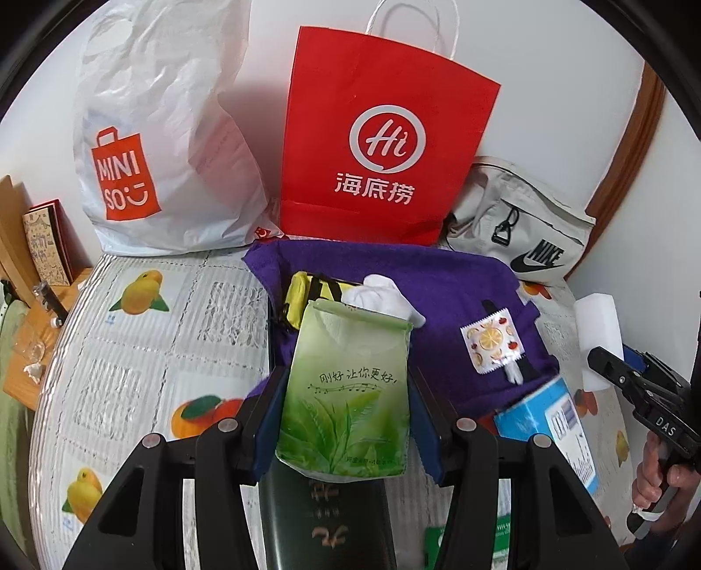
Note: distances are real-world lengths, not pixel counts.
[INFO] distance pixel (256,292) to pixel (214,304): 0.048 metres.
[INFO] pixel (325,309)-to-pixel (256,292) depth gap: 0.164 metres.
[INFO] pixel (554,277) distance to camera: 0.410 metres.
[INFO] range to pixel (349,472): 0.089 metres.
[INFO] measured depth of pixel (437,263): 0.350 metres.
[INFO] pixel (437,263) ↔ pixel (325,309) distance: 0.272 metres.
